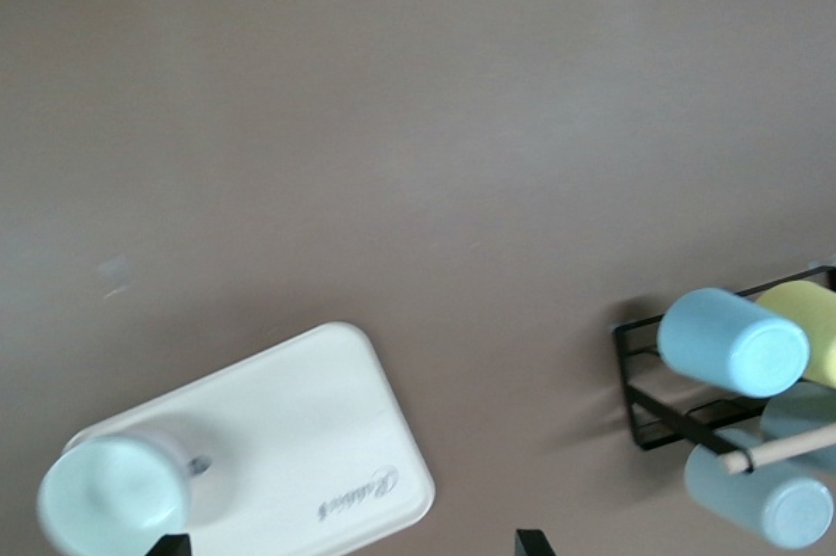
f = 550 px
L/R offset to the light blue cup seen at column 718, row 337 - 25.1 cm to the right
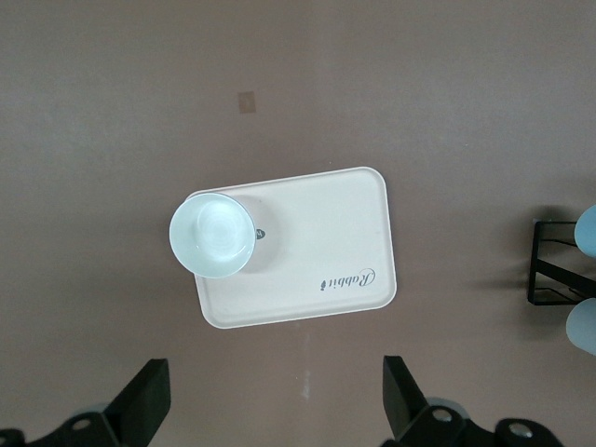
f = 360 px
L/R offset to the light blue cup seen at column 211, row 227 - 12.2 cm to the left
